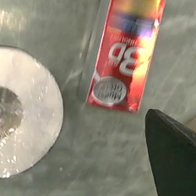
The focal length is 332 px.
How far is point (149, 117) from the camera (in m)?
0.14
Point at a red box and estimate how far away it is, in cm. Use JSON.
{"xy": [134, 43], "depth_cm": 32.6}
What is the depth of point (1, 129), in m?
0.25
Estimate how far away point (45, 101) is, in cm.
24.8
